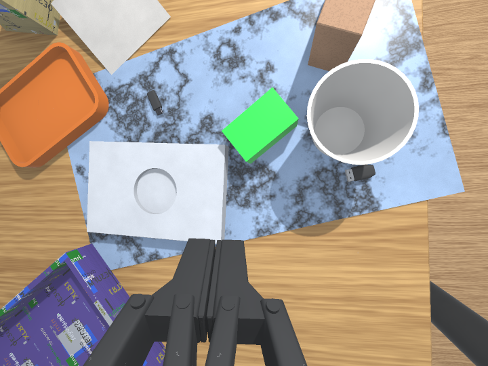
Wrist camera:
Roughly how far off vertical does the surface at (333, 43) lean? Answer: ~0°.
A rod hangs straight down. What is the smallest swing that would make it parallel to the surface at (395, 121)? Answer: ~9°.
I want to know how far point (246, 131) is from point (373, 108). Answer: ~123 millimetres.
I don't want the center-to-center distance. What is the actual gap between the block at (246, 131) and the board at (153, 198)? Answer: ~8 millimetres.
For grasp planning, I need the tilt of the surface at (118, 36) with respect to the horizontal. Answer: ~10°.
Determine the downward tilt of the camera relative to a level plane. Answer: ~81°.
